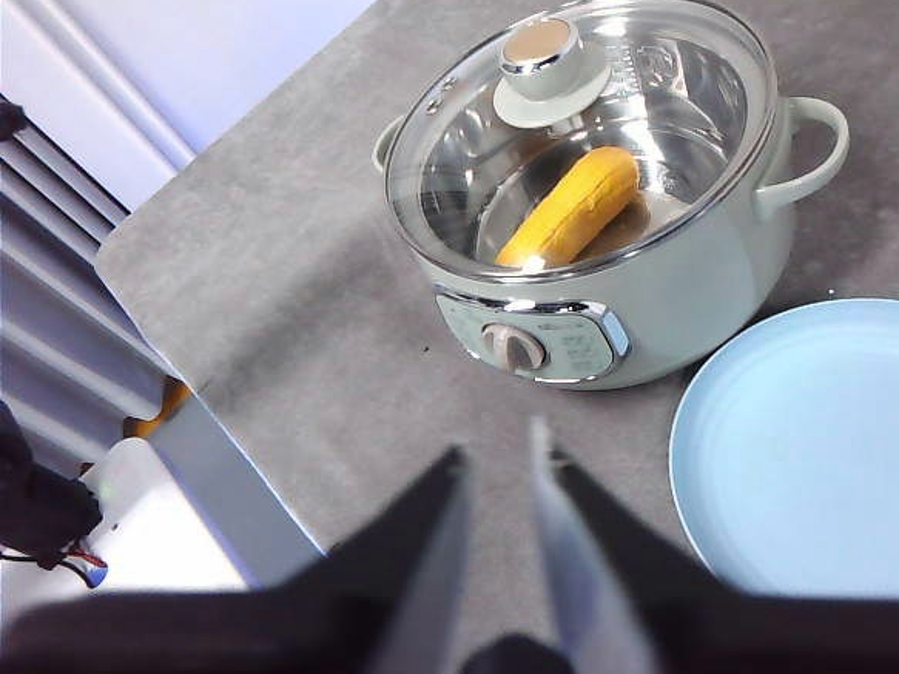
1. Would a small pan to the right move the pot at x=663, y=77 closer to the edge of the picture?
no
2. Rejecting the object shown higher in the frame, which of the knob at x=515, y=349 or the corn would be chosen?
the knob
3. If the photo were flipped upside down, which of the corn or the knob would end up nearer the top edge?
the knob
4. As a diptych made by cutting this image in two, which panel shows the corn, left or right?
right
